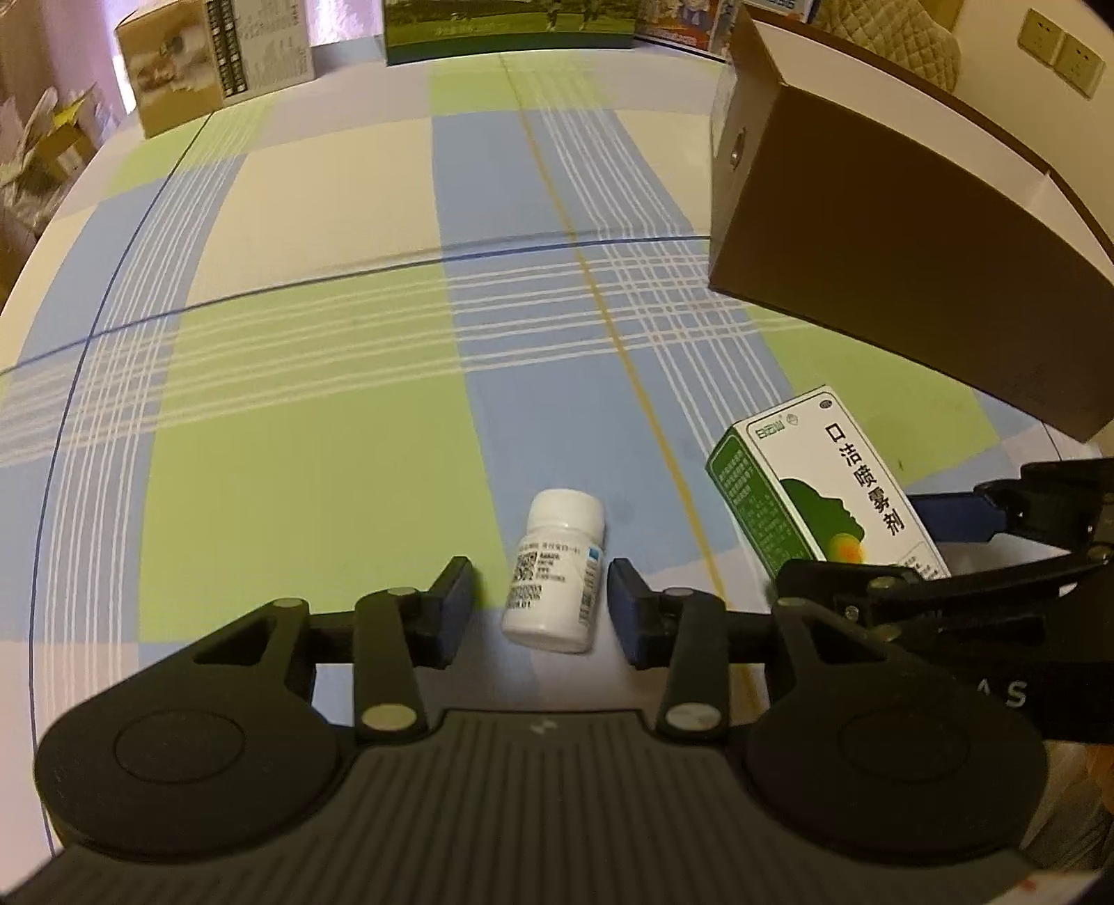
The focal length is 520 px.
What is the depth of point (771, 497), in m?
0.164
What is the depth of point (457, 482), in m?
0.189
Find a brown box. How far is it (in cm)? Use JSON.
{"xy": [876, 211], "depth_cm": 18.2}
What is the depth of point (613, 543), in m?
0.182
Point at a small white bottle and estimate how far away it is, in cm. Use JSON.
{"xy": [555, 583], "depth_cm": 14.7}
